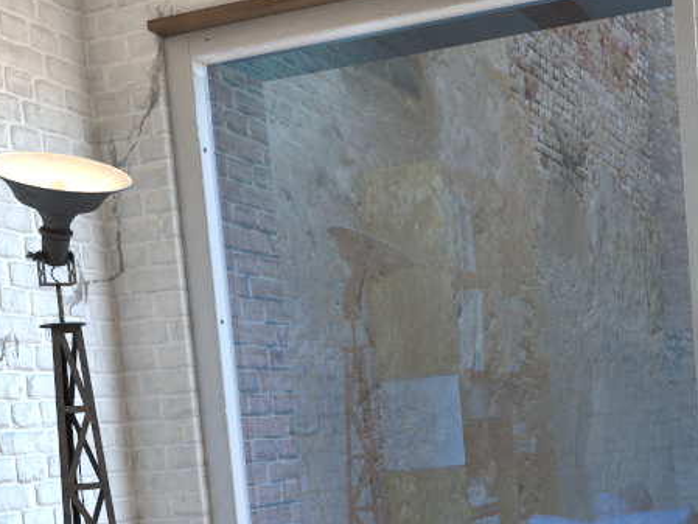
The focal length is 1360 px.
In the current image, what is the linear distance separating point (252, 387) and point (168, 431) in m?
0.28

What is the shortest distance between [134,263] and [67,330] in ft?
2.76

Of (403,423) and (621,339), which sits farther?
(403,423)

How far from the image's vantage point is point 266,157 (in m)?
4.13

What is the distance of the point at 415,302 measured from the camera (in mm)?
3898

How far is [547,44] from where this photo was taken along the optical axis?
12.5 feet

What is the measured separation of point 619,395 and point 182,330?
4.30ft

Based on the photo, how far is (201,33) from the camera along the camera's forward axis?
13.7 feet

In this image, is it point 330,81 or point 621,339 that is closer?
point 621,339

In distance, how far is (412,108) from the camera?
156 inches

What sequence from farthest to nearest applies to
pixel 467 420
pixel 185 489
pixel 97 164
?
pixel 185 489
pixel 467 420
pixel 97 164

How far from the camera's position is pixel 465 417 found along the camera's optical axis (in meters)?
3.81

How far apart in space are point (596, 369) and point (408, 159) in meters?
0.80

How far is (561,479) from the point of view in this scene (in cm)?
367

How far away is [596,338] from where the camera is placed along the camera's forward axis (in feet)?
12.0

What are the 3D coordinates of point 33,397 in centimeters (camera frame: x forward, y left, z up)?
(379, 86, -37)

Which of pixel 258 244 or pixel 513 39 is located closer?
pixel 513 39

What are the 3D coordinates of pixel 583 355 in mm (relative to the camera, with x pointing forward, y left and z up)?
(3678, -634, -245)

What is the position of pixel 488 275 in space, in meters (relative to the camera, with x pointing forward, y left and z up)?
(3.81, -0.39, -0.04)

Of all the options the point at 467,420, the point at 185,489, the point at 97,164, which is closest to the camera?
the point at 97,164

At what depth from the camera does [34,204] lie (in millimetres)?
3268

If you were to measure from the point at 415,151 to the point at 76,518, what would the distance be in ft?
4.55

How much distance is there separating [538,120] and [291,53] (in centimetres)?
77
